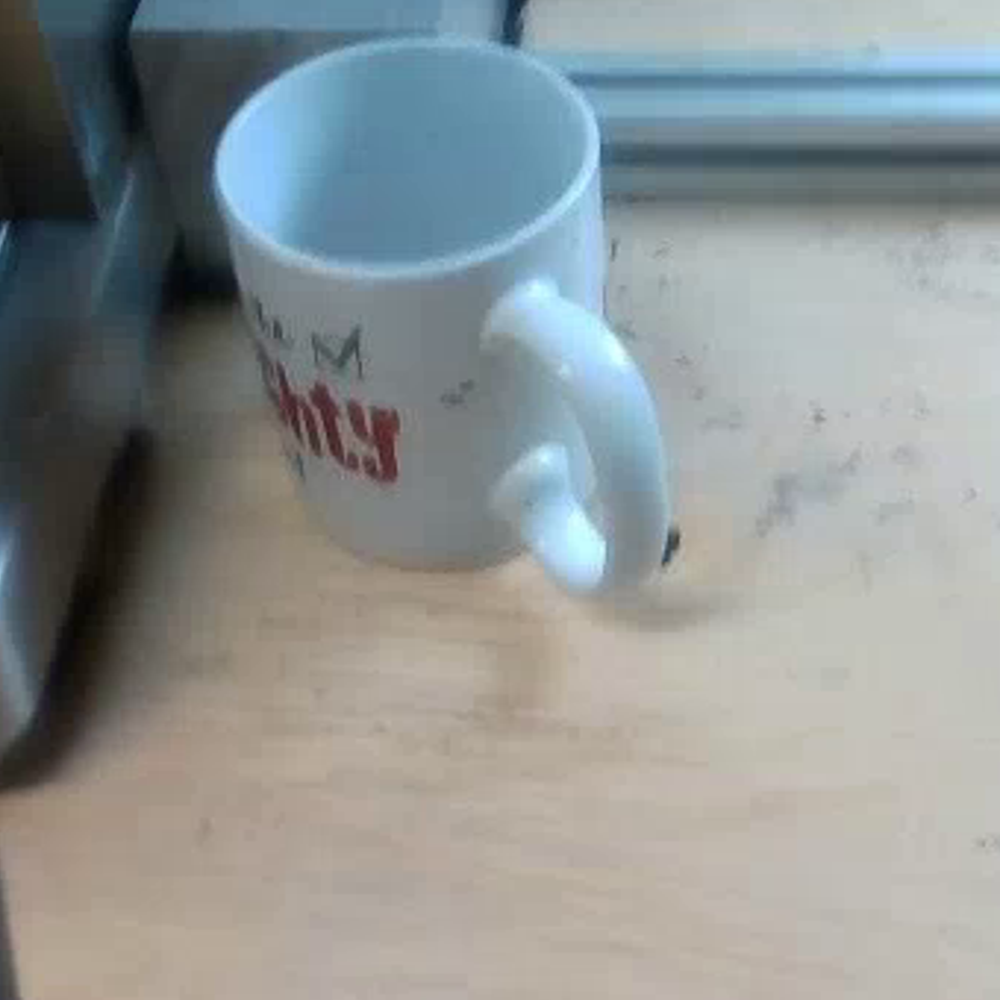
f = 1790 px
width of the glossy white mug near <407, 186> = 3.0 in
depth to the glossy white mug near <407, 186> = 16.9 in
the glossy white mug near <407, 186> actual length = 4.8 in
